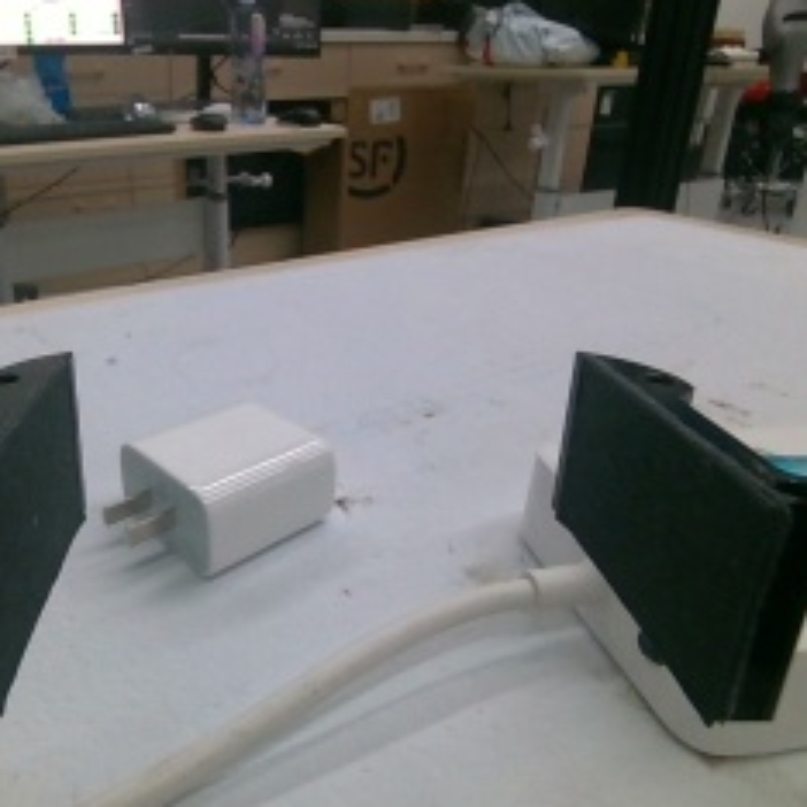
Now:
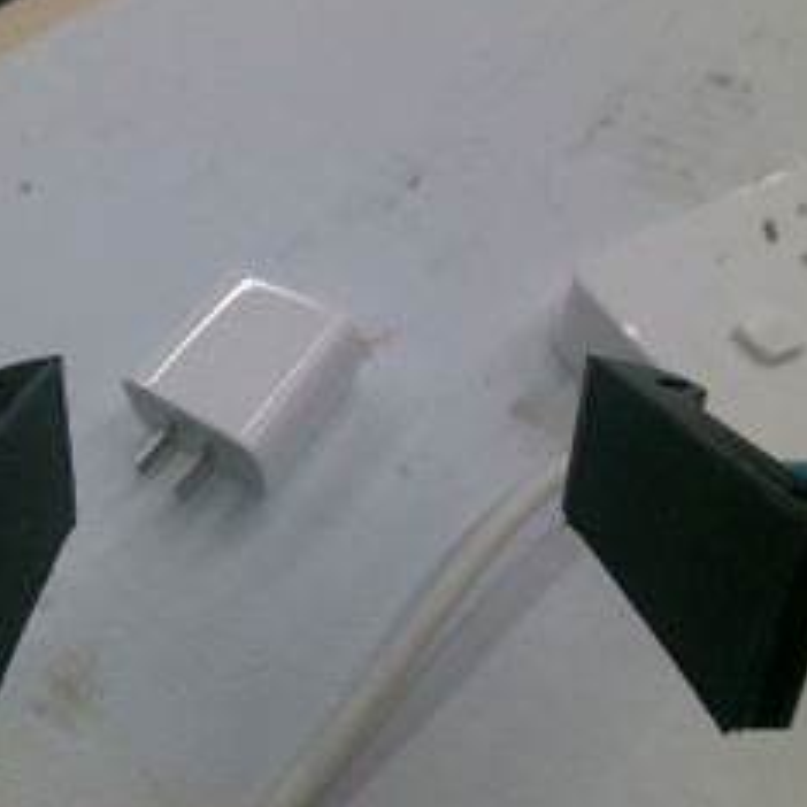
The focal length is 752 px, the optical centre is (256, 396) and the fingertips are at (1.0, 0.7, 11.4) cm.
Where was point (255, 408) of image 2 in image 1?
[223, 475]
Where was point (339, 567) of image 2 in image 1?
[255, 647]
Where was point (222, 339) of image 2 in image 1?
[213, 430]
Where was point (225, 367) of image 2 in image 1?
[209, 446]
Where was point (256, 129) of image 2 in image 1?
[311, 362]
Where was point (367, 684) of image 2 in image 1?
[238, 731]
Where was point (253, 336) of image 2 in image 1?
[240, 433]
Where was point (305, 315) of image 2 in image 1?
[290, 431]
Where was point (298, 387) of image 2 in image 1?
[265, 475]
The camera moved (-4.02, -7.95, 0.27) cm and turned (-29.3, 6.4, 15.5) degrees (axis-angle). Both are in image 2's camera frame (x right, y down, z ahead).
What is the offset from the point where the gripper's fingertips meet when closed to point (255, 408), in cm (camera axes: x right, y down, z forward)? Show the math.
In image 1: (223, 475)
Lens distortion: small
Corrected for the turn = (223, 475) rotated by (29.3, -6.4, -15.5) degrees = (100, 95)
Shift in y = 95 - 408 = -313 px
Pixels from centre = 95 - 396 = -301 px
Depth = (focal length · move down - pixels from centre · move ahead) / shift = (752 · (-7.95) - (-301) · 0.27) / (-313) = (-5978.4 - (-81.27)) / (-313) = -5897.13 / (-313) = 18.8 cm
Right of the camera = (x - centre x) · depth / focal length = (255 - 256) · 18.8 / 752 = 0.0 cm
Down from the camera = (y - centre y) · depth / focal length = (408 - 396) · 18.8 / 752 = 0.3 cm
Offset = (right, down, depth) - fingertips = (0.0, 0.3, 18.8) - (1.0, 0.7, 11.4) = (-1.0, -0.4, 7.4) cm
Between the fingers? no
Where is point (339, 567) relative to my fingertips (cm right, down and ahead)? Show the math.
In image 1: (255, 647)
Lens distortion: small
Corrected for the turn = (255, 647) rotated by (29.3, -6.4, -15.5) degrees = (185, 259)
Shift in y = 259 - 567 = -308 px
Pixels from centre = 259 - 396 = -137 px
Depth = (focal length · move down - pixels from centre · move ahead) / shift = (752 · (-7.95) - (-137) · 0.27) / (-308) = (-5978.4 - (-36.99)) / (-308) = -5941.41 / (-308) = 19.3 cm
Right of the camera = (x - centre x) · depth / focal length = (339 - 256) · 19.3 / 752 = 2.1 cm
Down from the camera = (y - centre y) · depth / focal length = (567 - 396) · 19.3 / 752 = 4.4 cm
Offset = (right, down, depth) - fingertips = (2.1, 4.4, 19.3) - (1.0, 0.7, 11.4) = (1.1, 3.7, 7.9) cm
Between the fingers? no
